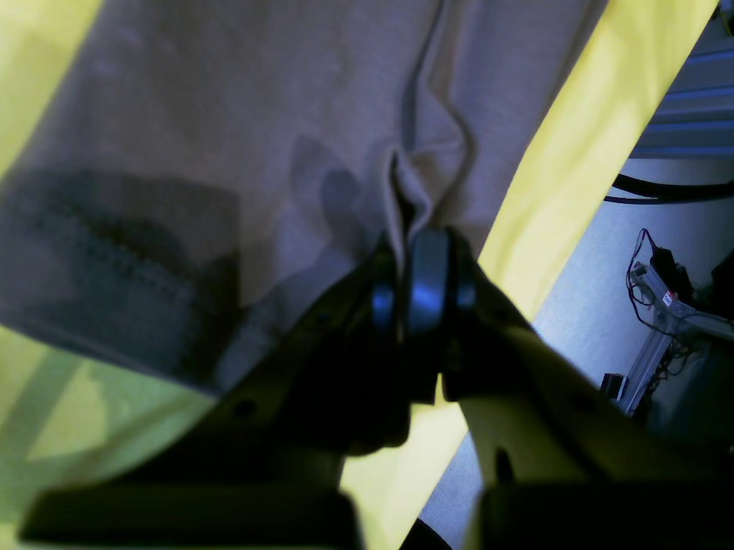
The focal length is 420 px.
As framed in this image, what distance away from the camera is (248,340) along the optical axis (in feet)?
0.433

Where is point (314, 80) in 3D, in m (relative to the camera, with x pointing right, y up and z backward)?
(-0.015, 0.056, -0.123)

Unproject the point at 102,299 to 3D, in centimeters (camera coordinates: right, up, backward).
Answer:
(-6.9, -0.7, -11.7)

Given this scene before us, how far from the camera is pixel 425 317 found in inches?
3.71

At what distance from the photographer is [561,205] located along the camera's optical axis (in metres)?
0.179

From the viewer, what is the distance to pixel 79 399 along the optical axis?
12.6cm

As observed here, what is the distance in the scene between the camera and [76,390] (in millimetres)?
125

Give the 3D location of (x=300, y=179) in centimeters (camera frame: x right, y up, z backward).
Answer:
(-1.8, 2.8, -12.3)

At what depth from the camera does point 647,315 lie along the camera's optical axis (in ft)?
4.658

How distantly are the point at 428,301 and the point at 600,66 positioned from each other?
5.78 inches

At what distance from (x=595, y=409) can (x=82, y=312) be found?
0.123 meters

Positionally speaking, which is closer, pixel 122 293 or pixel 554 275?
pixel 122 293

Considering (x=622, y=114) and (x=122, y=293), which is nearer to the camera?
(x=122, y=293)

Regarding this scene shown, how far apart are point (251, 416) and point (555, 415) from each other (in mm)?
46

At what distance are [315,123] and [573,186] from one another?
0.400 ft

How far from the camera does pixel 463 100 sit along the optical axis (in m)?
0.133

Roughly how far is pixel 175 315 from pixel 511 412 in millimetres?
96

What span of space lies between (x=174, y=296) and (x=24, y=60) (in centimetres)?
6.3

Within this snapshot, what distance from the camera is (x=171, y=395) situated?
134 millimetres

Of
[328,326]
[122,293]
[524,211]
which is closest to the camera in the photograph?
[328,326]

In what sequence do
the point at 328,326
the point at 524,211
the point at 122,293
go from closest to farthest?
the point at 328,326 < the point at 122,293 < the point at 524,211

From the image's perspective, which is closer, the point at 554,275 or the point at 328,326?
the point at 328,326

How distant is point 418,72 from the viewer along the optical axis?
124 millimetres
